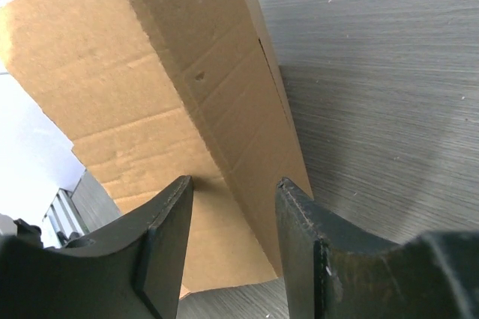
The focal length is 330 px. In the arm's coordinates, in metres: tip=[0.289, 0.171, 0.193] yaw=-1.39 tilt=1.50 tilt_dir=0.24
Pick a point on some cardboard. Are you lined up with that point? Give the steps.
Cardboard: pixel (126, 43)
Going straight down, the gripper lands at: (231, 182)
Gap right in the image ≈ 0.005 m (measured parallel to the ground, though from here the point appears left of the landing spot)
Gap up in the image ≈ 0.029 m
Image right, in the arm's axes = (cos(yaw), sin(yaw)) = (cos(-1.39), sin(-1.39)) = (0.180, -0.984)
Image up, in the arm's axes = (-sin(yaw), cos(yaw)) = (0.984, 0.180)
Move = gap right * image right + gap up * image up = 0.005 * (0.180, -0.984) + 0.029 * (0.984, 0.180) = (0.029, 0.000) m
New position = tip + move = (0.289, 0.171) + (0.029, 0.000) = (0.318, 0.171) m
Distance to move = sqrt(0.029^2 + 0.000^2) = 0.029 m
Lined up (within 0.02 m)? 0.029 >= 0.02, so no
